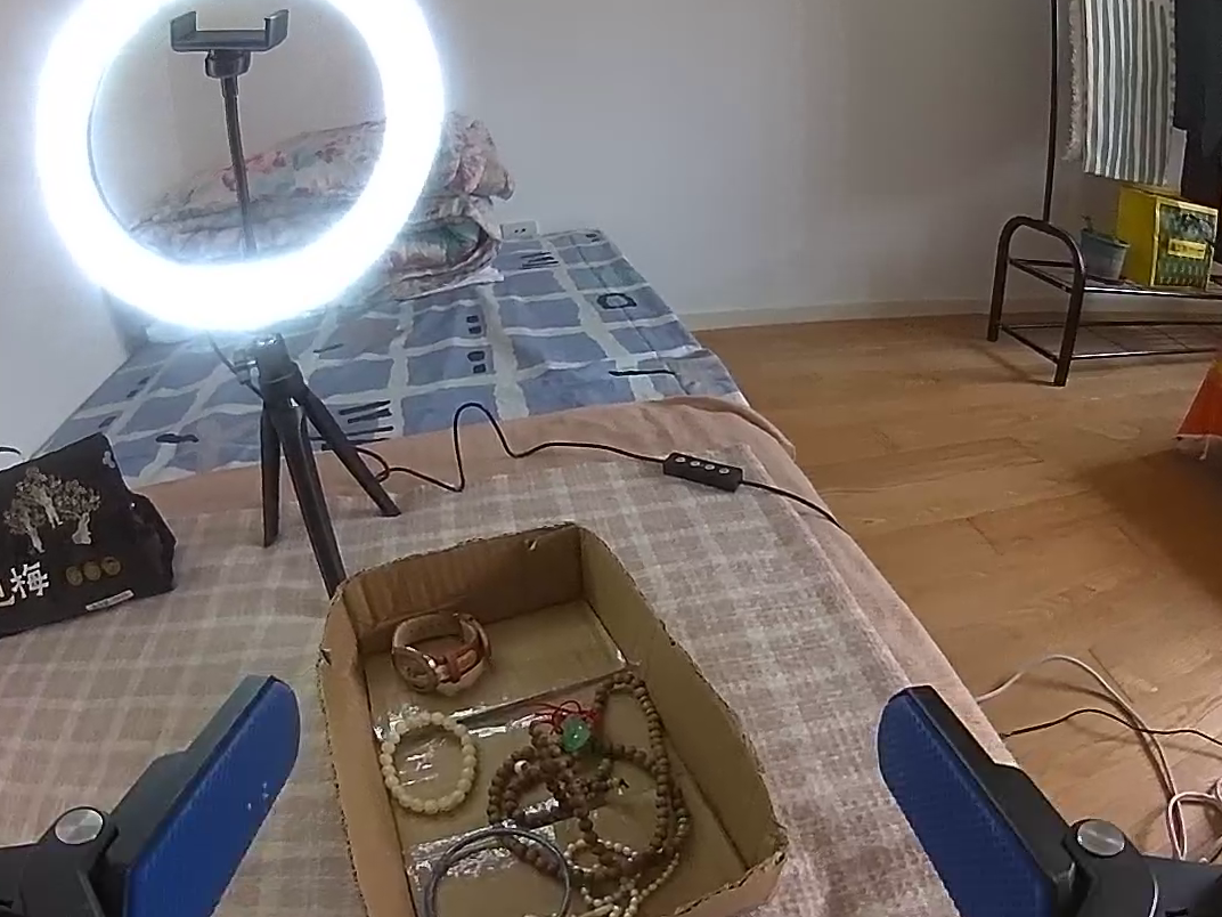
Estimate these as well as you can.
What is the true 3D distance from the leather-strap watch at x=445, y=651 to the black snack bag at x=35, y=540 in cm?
About 36.3 centimetres apart.
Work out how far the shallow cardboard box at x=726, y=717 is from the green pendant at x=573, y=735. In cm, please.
Close to 9.4 centimetres.
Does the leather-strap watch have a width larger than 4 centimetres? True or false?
True.
